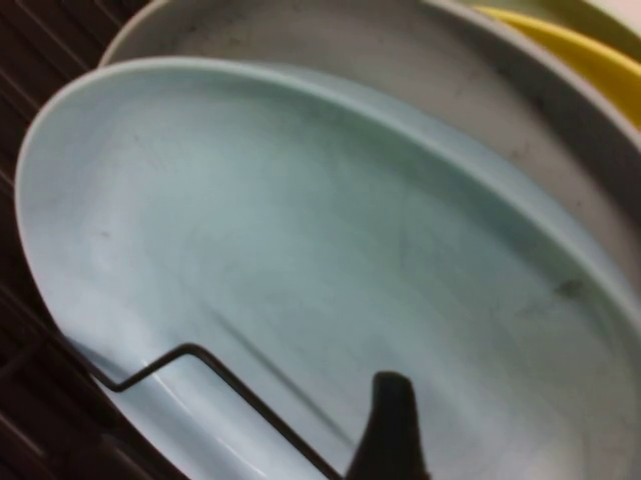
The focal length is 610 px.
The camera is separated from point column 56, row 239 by 17 centimetres.
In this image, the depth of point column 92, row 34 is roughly 25 centimetres.
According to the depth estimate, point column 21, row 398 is 20 centimetres from the camera.
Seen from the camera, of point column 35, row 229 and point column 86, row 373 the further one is point column 86, row 373.
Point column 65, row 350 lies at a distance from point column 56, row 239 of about 6 centimetres.
